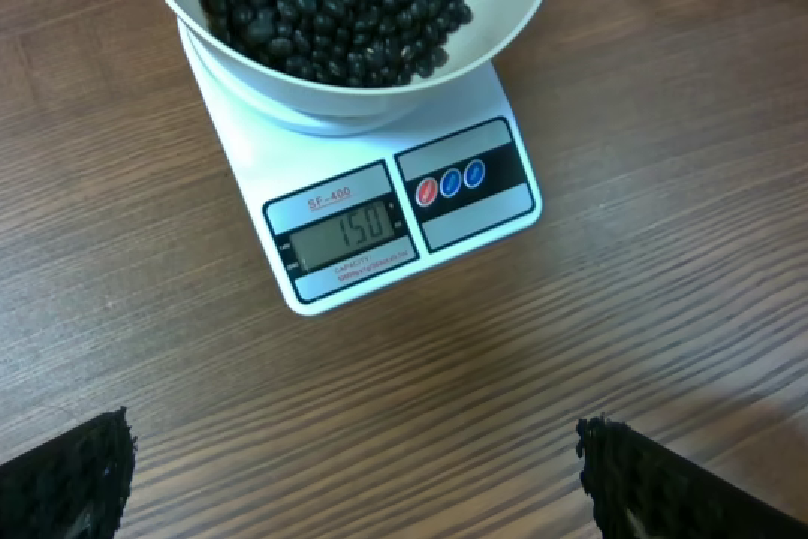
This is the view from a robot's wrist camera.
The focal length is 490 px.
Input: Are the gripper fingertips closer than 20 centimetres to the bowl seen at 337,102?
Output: yes
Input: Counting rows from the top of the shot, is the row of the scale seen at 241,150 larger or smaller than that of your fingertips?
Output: smaller
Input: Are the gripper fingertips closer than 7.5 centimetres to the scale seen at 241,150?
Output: no
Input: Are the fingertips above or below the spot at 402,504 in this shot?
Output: above
